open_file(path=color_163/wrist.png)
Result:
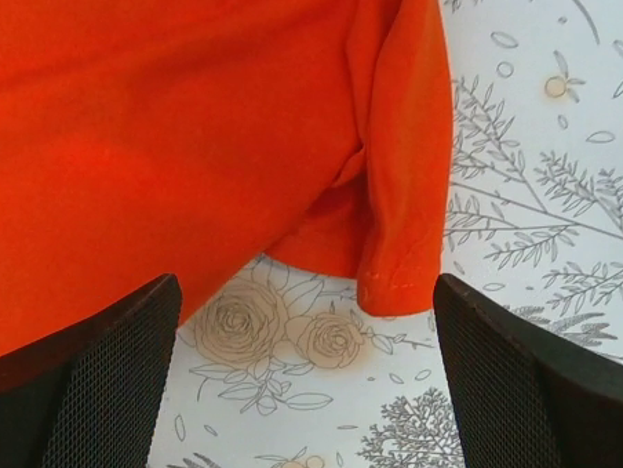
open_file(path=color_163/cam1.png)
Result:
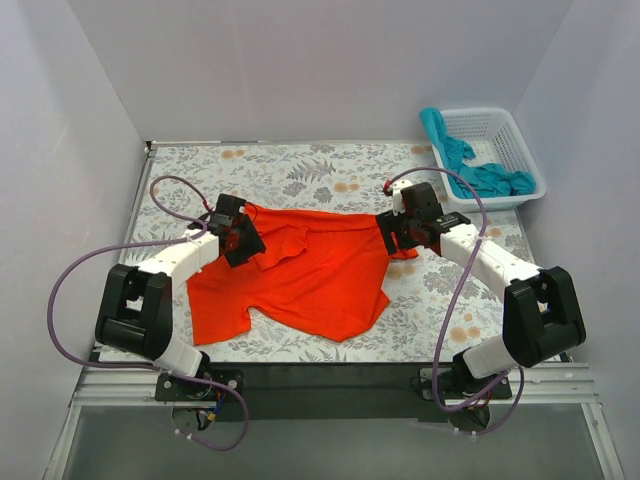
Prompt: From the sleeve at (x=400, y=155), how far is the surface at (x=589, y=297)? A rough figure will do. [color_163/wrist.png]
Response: about 5 inches

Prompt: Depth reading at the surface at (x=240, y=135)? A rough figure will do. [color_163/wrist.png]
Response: about 8 inches

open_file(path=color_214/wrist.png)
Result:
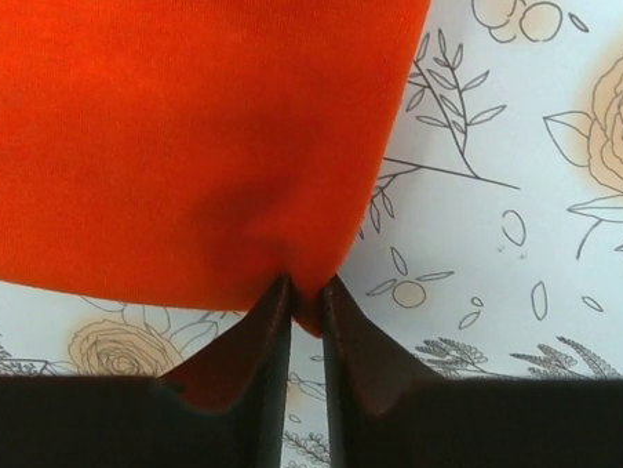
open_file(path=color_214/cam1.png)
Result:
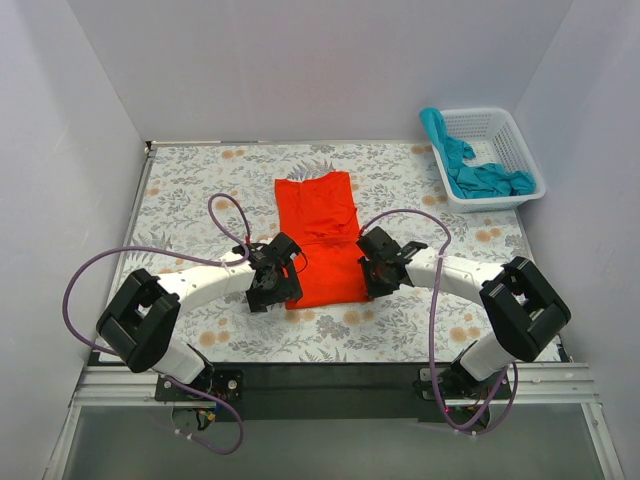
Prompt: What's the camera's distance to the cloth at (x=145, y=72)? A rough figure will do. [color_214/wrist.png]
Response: about 5 inches

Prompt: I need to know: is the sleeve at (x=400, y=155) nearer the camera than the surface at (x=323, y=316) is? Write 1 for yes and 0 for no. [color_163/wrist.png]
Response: 1

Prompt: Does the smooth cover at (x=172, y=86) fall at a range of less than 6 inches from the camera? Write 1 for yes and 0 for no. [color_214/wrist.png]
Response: 1

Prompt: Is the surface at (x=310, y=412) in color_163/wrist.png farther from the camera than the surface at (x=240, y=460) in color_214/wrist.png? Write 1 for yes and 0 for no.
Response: 1

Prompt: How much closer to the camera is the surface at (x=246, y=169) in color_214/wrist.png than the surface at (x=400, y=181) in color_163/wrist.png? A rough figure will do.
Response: 2 inches

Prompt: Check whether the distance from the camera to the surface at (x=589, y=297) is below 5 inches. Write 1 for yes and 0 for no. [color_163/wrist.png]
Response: 0

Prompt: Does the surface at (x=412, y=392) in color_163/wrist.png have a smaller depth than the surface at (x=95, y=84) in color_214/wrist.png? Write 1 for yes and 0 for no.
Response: 0

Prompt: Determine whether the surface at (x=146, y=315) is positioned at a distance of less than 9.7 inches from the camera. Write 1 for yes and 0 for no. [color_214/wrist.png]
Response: 1

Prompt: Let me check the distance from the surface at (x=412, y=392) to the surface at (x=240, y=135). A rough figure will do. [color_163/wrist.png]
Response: about 5 inches

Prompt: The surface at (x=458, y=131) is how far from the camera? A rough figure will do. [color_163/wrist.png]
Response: about 9 inches

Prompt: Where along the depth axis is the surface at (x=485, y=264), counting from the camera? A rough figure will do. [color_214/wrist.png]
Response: about 6 inches

